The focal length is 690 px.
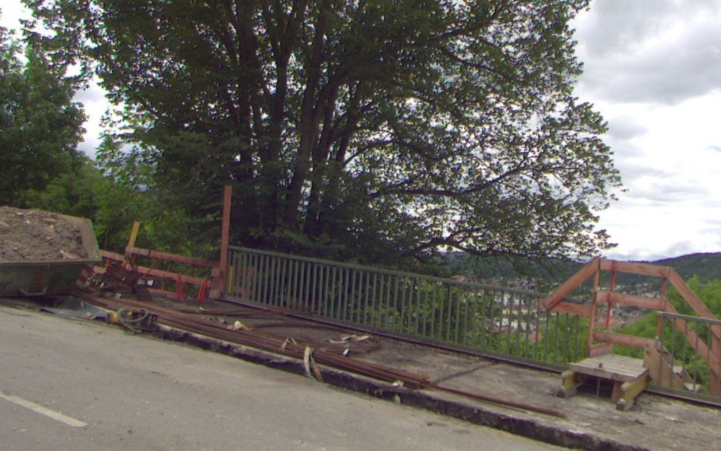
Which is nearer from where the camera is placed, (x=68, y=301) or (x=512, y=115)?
(x=68, y=301)

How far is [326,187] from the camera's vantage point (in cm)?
1497

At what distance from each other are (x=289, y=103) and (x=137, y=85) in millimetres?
4036

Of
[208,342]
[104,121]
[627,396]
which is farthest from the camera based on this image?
[104,121]

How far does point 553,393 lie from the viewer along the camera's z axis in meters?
8.28

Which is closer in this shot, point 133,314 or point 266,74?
point 133,314

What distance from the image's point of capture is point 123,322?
380 inches

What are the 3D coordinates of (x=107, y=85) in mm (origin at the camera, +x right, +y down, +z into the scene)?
(-7114, -3788, 19667)

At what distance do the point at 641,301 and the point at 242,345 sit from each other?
565cm

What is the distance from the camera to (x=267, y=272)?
1260 cm

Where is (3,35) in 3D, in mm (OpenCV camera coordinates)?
(-13629, -6964, 26840)

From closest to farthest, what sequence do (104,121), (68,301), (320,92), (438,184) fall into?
(68,301) < (320,92) < (438,184) < (104,121)

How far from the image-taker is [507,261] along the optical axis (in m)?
19.2

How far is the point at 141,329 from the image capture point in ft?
32.6

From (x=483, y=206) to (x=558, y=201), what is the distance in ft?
12.1

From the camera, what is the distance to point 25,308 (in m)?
10.6

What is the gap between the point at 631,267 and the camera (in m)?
9.77

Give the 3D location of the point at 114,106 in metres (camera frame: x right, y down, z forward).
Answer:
(-7.18, -3.35, 20.44)

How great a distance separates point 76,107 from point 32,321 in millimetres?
21454

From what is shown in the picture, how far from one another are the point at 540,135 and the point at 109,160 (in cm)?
1276

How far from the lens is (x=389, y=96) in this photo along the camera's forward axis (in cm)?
1775

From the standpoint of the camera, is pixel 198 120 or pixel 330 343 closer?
pixel 330 343

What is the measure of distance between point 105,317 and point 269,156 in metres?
5.46
